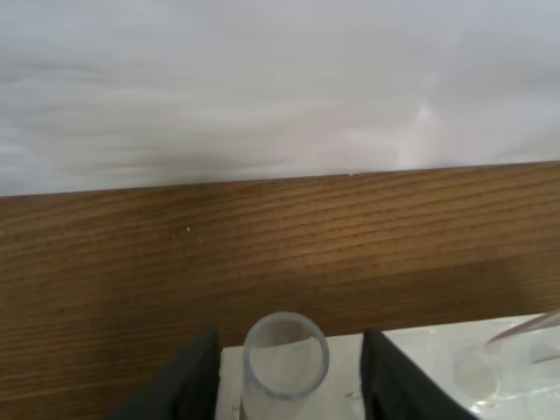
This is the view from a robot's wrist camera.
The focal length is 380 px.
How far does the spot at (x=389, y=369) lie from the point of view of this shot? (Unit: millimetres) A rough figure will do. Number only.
75
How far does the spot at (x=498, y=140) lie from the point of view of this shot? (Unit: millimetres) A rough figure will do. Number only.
260
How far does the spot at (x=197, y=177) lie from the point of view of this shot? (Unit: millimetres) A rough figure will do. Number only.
258
